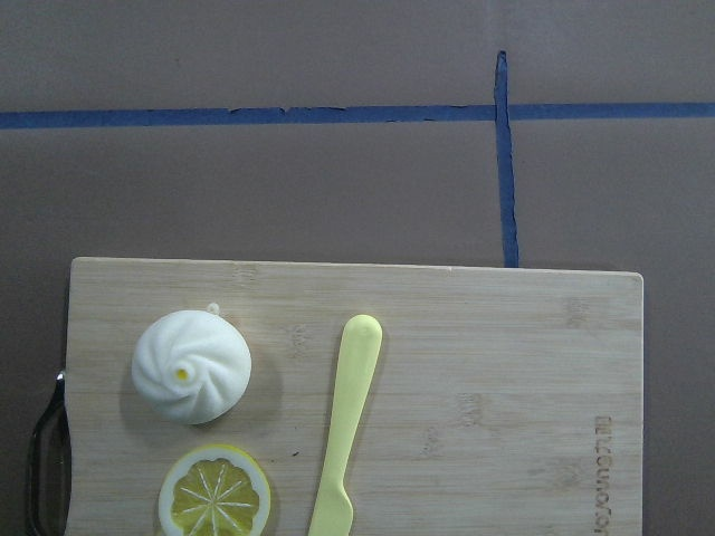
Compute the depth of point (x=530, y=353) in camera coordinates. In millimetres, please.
306 millimetres
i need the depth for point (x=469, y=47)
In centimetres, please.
33 centimetres
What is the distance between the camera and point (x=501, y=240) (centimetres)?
32 centimetres
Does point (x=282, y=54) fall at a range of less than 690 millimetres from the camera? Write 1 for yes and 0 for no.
1
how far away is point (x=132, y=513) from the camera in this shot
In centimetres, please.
28 centimetres
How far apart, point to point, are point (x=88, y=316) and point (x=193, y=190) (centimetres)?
9 centimetres
